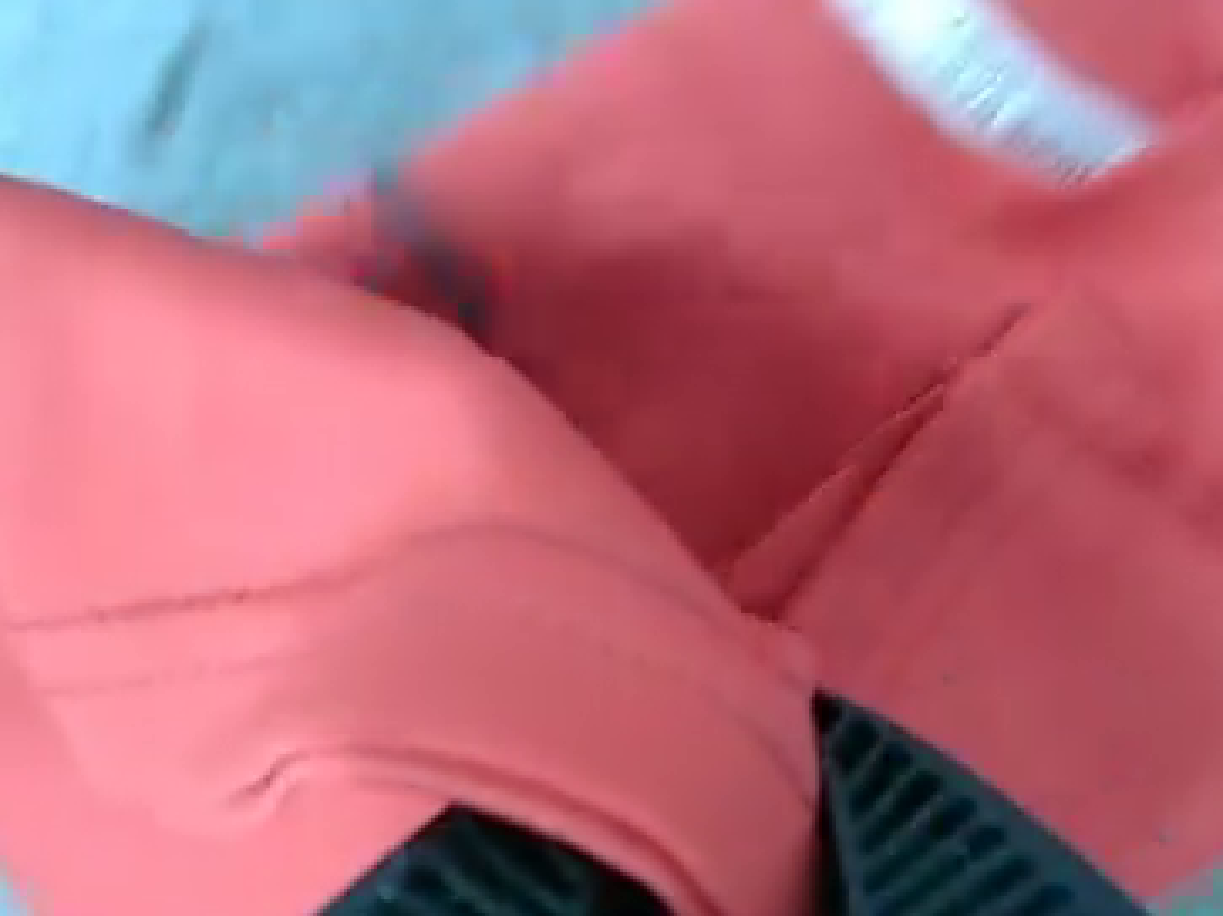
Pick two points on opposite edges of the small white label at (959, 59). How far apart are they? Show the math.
True span ≈ 1.7 cm
Endpoints: (918, 100), (1007, 13)
Apparent span = √((1007 - 918)² + (100 - 13)²) = 124 px
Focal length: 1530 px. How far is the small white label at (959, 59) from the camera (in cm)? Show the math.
Distance = focal length · true span / apparent span = 1530 · 1.7 / 124 = 21.0 cm
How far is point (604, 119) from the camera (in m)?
0.197
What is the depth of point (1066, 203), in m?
0.200
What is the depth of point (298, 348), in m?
0.128
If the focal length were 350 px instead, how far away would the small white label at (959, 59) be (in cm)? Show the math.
Distance = focal length · true span / apparent span = 350 · 1.7 / 124 = 4.8 cm
